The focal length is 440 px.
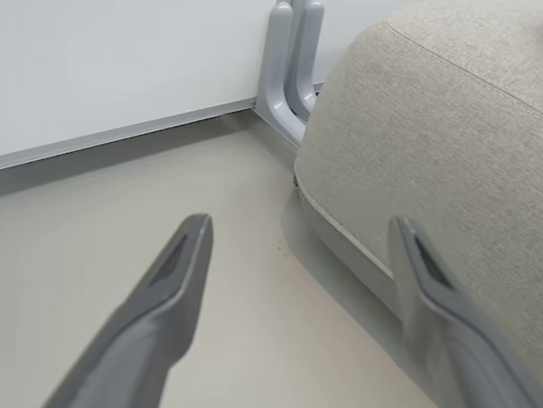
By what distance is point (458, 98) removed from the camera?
0.38 metres

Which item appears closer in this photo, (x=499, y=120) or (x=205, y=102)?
(x=499, y=120)

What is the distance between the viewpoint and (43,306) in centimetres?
49.7

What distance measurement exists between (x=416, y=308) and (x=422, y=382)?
0.49m

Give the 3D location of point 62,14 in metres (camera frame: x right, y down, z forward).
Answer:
(-0.225, -0.206, 0.482)

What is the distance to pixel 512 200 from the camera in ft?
1.14

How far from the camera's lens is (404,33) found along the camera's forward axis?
422 millimetres

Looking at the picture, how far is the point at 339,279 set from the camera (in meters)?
0.60

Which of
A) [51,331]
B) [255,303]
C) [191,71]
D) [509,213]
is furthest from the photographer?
[191,71]

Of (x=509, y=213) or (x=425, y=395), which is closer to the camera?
(x=509, y=213)

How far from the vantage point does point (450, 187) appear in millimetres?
383

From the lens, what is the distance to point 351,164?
1.526 feet

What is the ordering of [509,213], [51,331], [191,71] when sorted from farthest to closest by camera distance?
[191,71] → [51,331] → [509,213]

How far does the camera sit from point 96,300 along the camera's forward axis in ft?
1.68

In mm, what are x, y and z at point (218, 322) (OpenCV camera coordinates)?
(-61, 139, 523)

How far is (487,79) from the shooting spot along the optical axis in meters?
0.37

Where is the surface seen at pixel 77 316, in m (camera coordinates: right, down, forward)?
(-0.215, 0.124, 0.496)

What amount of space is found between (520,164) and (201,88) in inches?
18.46

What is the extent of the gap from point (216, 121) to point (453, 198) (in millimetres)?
519

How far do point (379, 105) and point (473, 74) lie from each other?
88 mm

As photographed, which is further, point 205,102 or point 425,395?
point 205,102

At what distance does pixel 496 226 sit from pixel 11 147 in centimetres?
54.1

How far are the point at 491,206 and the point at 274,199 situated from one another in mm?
375
